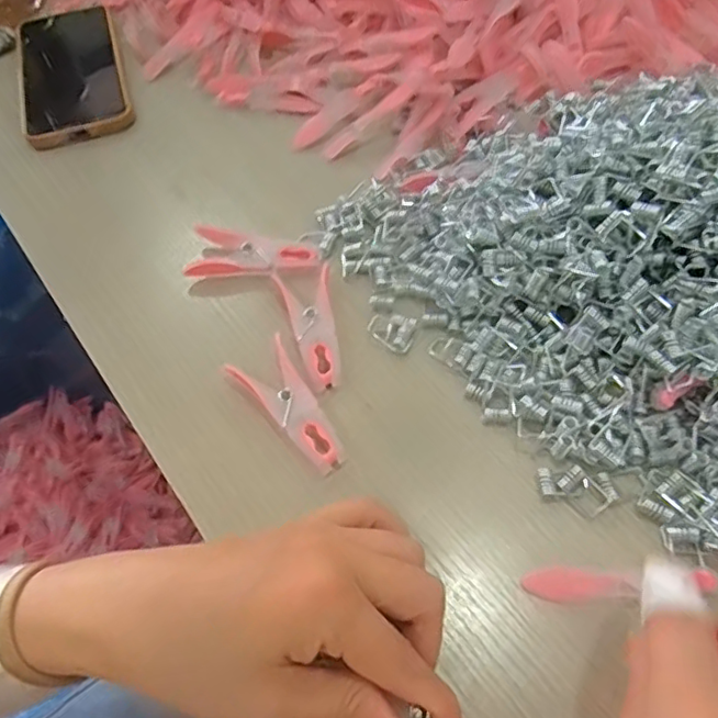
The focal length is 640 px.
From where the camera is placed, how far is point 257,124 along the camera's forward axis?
1.542 ft

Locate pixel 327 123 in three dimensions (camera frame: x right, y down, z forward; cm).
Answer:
(-2.2, -16.3, 44.6)

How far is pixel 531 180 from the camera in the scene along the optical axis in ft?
1.155

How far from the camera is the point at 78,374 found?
40.52 inches

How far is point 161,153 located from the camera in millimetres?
477

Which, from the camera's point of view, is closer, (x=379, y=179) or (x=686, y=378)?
(x=686, y=378)

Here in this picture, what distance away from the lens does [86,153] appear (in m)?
0.461

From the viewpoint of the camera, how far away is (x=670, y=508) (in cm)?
29.1

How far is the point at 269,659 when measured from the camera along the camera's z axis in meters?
0.218

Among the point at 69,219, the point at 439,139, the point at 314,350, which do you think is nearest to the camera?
the point at 314,350

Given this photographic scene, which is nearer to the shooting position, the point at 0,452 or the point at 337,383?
the point at 337,383

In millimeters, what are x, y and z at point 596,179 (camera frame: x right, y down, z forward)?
(124, -93, 335)

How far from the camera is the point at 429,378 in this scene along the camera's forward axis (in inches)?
13.45

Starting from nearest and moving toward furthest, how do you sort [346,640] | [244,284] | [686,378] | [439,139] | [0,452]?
[346,640] → [686,378] → [244,284] → [439,139] → [0,452]

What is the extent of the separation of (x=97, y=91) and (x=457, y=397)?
50.7cm

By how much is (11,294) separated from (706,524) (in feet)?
3.089

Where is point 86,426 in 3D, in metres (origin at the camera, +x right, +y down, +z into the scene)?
(-0.427, 0.106, 1.011)

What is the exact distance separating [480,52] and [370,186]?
132 mm

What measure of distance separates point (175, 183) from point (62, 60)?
0.710 ft

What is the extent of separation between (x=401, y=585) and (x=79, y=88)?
577 millimetres

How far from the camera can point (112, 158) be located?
47.0 cm

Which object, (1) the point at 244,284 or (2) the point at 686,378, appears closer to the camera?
(2) the point at 686,378

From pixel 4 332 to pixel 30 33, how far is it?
0.537m
